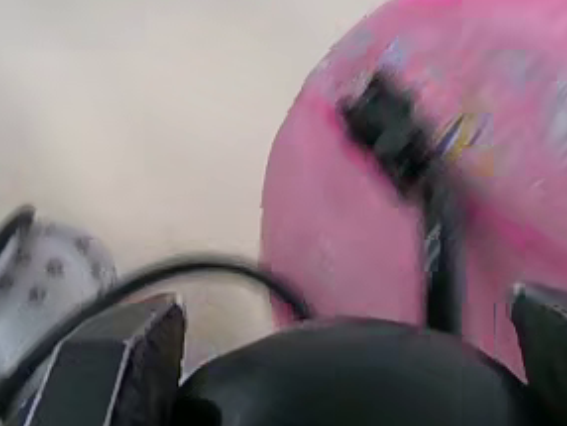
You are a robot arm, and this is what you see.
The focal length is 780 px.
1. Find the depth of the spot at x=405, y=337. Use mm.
83 millimetres
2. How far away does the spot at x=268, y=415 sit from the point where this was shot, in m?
0.074 metres
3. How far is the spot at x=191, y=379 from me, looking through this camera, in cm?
8.4 centimetres
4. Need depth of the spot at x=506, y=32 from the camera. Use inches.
7.7 inches
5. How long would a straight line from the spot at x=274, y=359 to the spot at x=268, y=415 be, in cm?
0.8 centimetres
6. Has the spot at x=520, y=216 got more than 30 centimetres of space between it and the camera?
no
